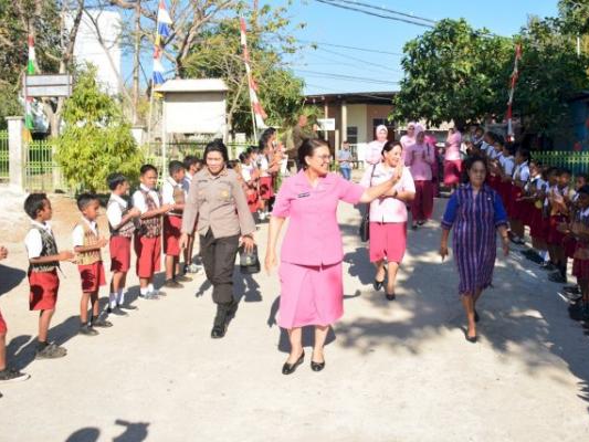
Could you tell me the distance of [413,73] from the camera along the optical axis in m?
17.8

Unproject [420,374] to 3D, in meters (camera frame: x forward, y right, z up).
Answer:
(5.45, 1.01, -1.23)

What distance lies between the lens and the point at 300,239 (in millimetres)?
5434

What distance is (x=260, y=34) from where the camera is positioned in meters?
22.9

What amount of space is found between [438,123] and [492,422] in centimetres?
1399

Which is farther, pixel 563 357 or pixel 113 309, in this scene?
pixel 113 309

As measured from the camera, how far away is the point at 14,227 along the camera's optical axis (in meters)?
13.5

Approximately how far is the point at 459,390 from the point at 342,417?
3.36 ft

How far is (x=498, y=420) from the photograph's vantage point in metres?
4.55

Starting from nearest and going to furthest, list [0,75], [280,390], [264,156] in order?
[280,390]
[264,156]
[0,75]

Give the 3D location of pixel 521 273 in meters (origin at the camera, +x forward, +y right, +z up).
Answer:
(8.99, 2.99, -0.69)

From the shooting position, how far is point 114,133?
1453cm

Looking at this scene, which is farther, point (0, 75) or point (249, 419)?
point (0, 75)

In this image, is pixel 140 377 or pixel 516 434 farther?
pixel 140 377

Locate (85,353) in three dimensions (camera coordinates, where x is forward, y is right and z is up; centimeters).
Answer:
(603, -185, -117)

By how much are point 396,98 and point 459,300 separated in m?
11.5

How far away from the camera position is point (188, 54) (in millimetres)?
25503

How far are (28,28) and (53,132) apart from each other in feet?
11.6

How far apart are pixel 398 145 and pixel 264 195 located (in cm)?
580

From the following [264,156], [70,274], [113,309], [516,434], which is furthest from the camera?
[264,156]

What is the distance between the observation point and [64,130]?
15114 millimetres

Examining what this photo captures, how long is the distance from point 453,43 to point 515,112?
2.36 metres

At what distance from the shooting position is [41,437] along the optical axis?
4353mm
